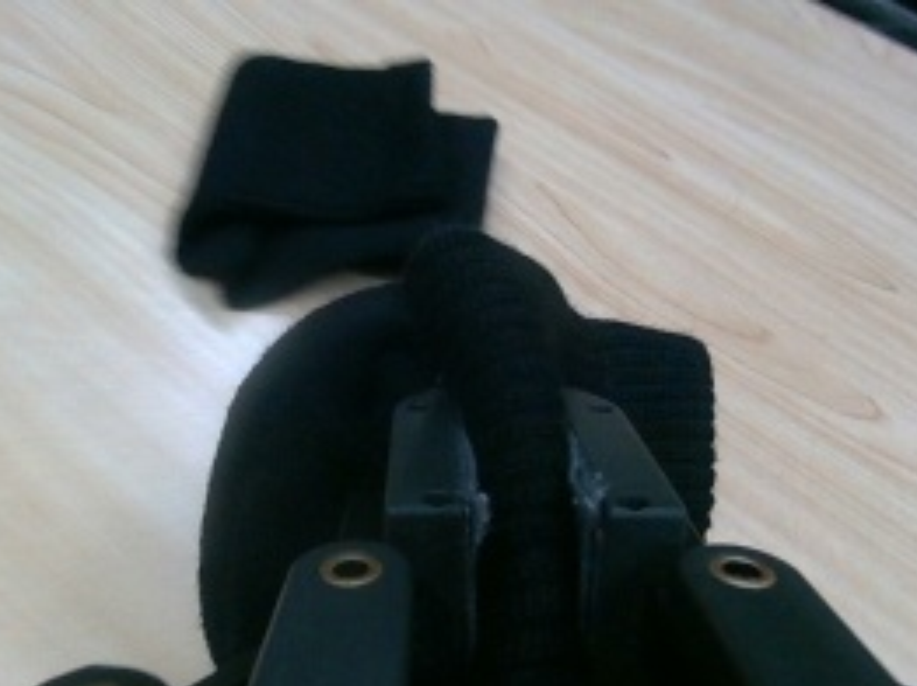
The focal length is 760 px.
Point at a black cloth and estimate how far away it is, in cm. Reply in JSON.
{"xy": [341, 166], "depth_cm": 23.0}
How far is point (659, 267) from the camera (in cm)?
26.5
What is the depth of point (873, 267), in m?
0.284
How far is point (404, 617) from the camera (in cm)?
6.5
